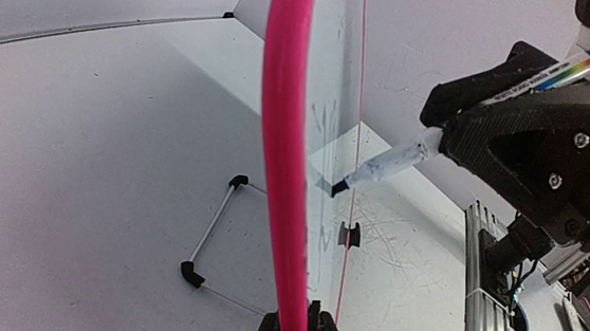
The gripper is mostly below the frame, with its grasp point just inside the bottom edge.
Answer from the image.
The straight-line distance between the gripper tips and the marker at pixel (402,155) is 6.6 centimeters.
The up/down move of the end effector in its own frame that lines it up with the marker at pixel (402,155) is 2.9 centimeters up.
